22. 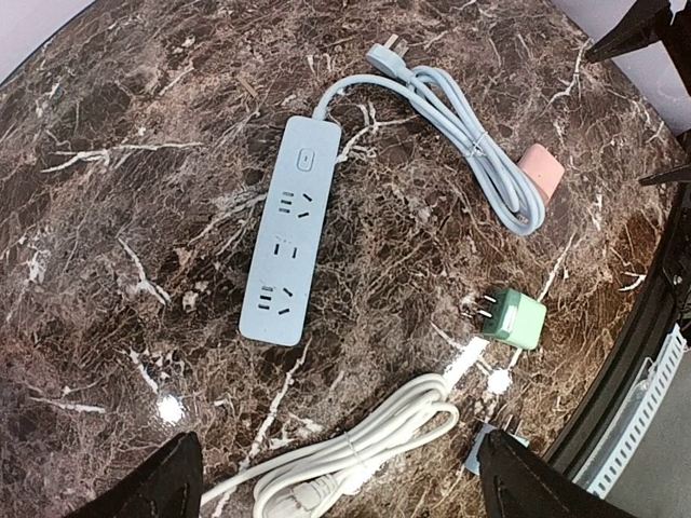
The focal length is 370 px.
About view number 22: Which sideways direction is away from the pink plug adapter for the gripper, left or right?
left
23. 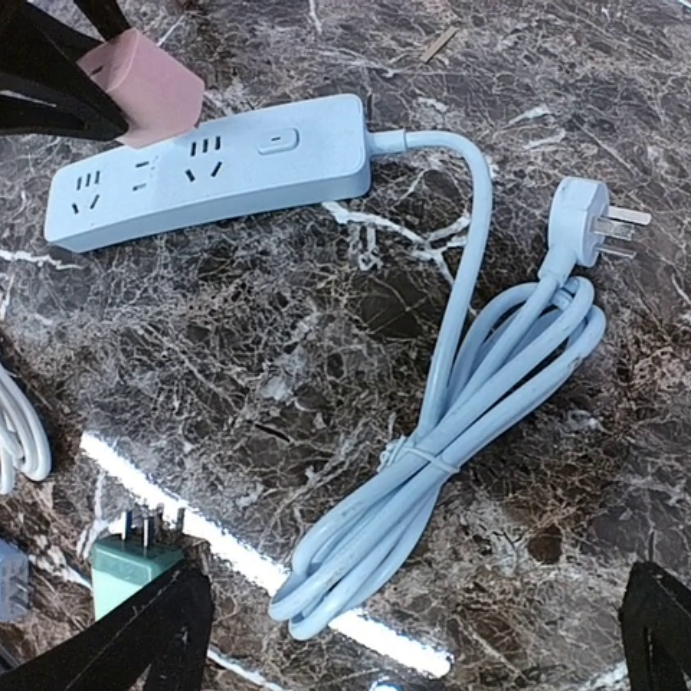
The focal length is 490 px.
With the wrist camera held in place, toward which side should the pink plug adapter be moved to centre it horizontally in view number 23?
right
